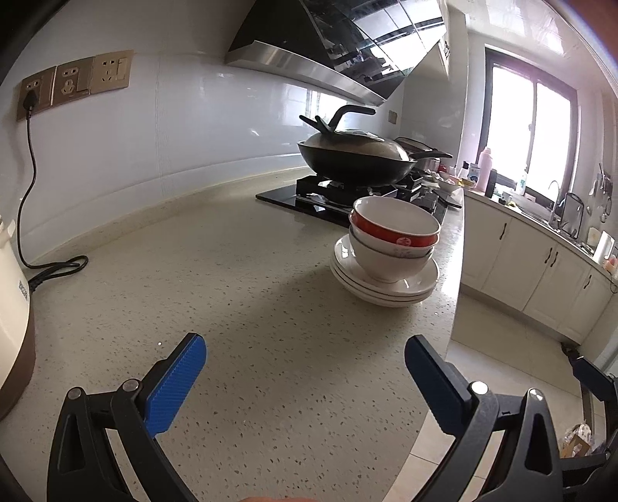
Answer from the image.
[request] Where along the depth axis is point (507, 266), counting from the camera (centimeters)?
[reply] About 123.6 cm.
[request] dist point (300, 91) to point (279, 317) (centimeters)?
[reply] It's about 74.3 cm.
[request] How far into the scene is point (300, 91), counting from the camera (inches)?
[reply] It's 25.4 in away.
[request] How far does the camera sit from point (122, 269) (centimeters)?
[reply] About 29.4 cm from the camera.
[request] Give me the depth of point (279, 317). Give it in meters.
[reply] About 0.250 m.
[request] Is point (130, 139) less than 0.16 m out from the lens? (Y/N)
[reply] N
